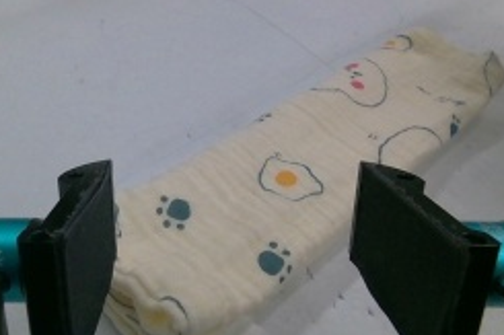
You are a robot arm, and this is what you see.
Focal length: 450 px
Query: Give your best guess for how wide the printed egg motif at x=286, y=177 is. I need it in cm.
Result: That'd be about 2.9 centimetres.
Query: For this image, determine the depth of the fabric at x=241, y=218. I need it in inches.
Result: It's about 7.4 inches away.
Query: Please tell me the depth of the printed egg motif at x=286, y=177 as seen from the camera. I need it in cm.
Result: The depth is 20.7 centimetres.
